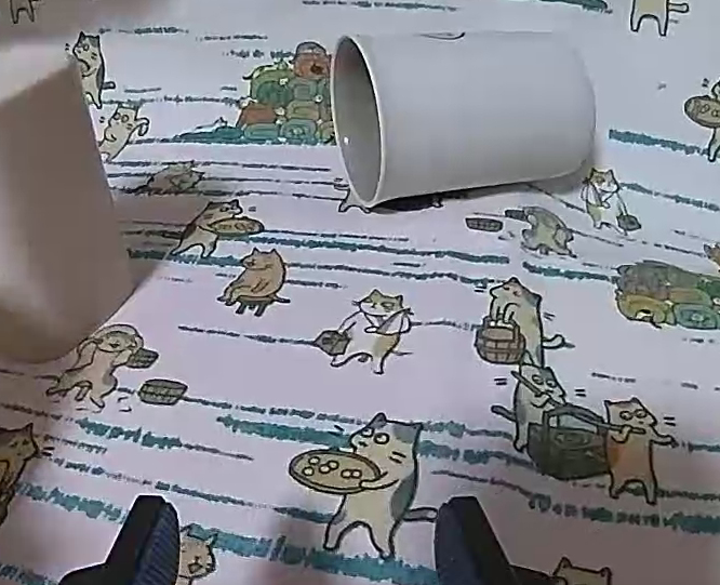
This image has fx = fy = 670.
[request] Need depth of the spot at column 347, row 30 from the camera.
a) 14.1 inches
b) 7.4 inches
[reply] a)
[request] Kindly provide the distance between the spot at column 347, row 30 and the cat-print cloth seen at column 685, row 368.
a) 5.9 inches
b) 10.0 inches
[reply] b)
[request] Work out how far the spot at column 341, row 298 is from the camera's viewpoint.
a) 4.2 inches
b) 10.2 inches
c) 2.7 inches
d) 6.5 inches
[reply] b)
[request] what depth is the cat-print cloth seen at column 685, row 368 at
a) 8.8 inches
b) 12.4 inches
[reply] a)
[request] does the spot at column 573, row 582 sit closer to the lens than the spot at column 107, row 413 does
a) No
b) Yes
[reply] b)
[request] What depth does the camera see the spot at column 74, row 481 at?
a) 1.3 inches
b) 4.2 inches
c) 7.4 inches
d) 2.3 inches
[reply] c)
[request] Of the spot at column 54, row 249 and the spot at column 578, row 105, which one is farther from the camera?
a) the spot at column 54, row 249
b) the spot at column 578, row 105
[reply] b)
